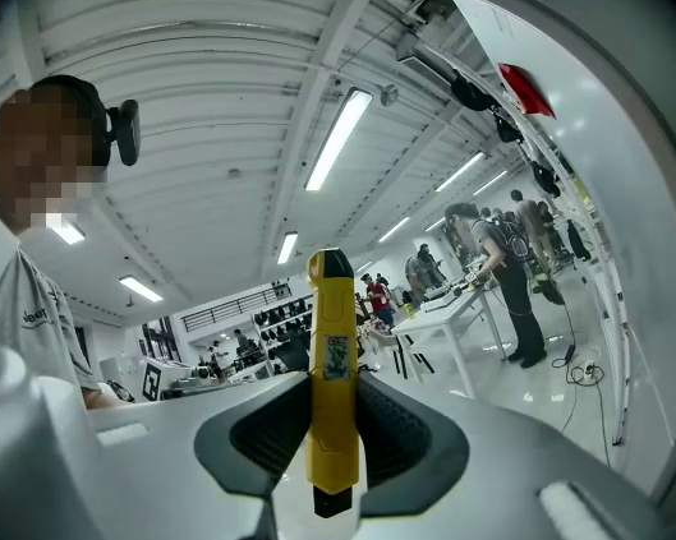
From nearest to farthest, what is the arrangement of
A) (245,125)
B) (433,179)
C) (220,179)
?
(245,125) → (220,179) → (433,179)

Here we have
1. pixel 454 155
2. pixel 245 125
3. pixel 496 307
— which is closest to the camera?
pixel 245 125

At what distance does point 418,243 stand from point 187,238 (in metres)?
4.426

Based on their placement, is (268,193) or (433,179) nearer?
(268,193)

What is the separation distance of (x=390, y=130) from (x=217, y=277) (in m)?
4.364

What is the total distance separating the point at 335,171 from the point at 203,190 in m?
1.737

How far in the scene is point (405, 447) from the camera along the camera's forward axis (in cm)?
5.7

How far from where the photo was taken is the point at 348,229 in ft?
14.552

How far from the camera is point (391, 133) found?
2.261m

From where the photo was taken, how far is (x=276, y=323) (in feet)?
13.920

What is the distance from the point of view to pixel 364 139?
2.233m

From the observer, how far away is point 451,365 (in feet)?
6.189

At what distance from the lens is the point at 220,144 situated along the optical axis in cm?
149.3

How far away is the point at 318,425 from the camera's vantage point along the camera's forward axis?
8.7 centimetres

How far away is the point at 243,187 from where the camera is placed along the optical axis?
2.139 meters

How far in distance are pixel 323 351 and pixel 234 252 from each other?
152.30 inches

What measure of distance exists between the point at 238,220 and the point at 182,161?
128.4cm

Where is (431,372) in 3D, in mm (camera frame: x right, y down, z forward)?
(1104, 1196, 1976)

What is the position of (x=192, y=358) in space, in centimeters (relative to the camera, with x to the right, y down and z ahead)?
(-360.6, 213.7, 383.1)

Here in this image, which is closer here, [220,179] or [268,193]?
[220,179]

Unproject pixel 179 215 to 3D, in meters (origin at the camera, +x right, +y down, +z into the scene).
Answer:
(-1.953, -0.703, 1.968)

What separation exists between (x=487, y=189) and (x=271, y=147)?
190.70 inches

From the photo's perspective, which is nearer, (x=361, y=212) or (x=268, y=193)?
(x=268, y=193)
